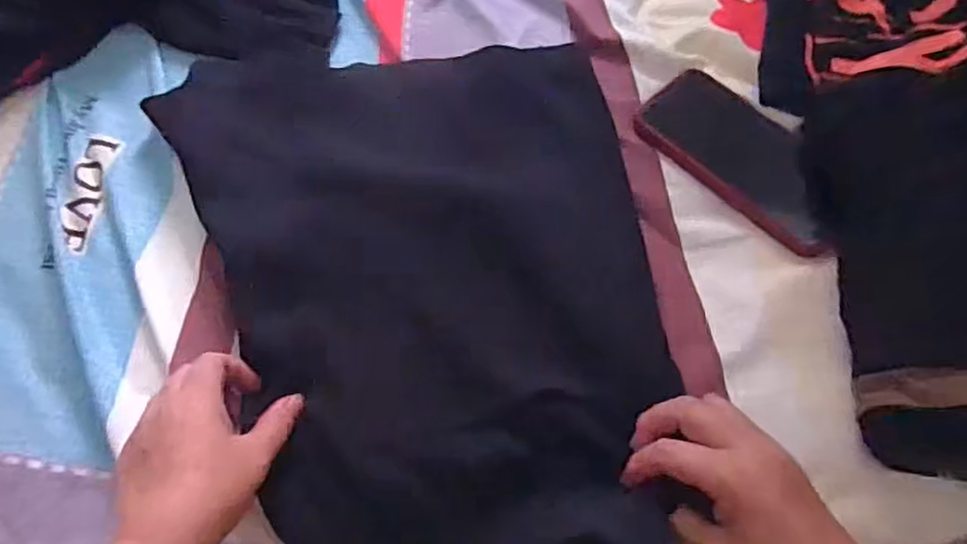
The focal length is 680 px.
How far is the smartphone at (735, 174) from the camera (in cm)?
49.5
